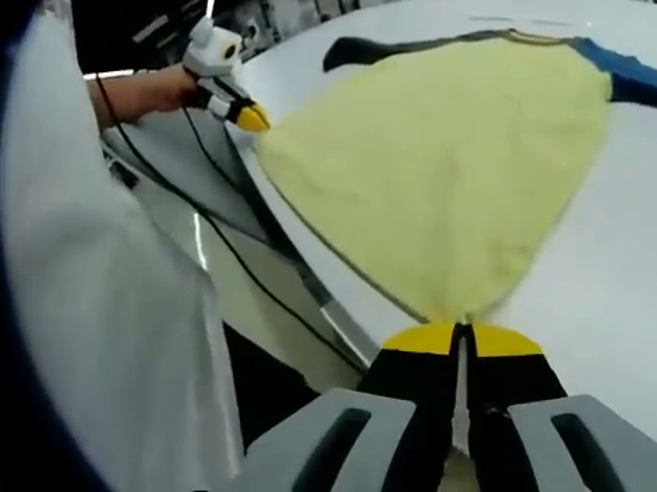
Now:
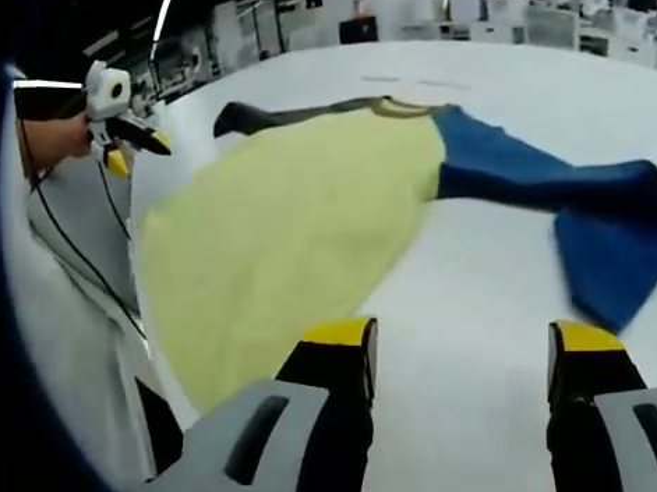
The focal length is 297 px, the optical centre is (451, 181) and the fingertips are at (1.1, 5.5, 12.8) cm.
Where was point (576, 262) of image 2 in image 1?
out of view
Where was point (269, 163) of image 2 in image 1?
[414, 81]
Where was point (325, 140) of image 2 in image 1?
[472, 60]
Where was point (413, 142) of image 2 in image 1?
[568, 62]
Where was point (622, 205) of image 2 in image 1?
out of view
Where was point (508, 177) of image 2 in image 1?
out of view
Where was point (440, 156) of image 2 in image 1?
[600, 72]
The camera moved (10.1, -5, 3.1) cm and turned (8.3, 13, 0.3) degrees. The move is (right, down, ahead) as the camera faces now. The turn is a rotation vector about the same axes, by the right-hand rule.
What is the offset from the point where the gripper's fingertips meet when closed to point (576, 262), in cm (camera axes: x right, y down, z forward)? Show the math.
In image 1: out of view, so can't triangulate
Estimated depth: about 17.1 cm
Right of the camera: about 7.9 cm
Down from the camera: about 5.1 cm
Offset = (right, down, depth) - fingertips = (7.9, 5.1, 17.1) - (1.1, 5.5, 12.8) = (6.8, -0.4, 4.3) cm
Would closing now pinch that exact spot? no
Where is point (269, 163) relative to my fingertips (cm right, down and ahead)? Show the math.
In image 1: (414, 81)
Lens distortion: too large to triangulate
Estimated depth: about 27.2 cm
Right of the camera: about -19.2 cm
Down from the camera: about -1.9 cm
Offset = (right, down, depth) - fingertips = (-19.2, -1.9, 27.2) - (1.1, 5.5, 12.8) = (-20.3, -7.4, 14.4) cm
Would closing now pinch that exact spot? no
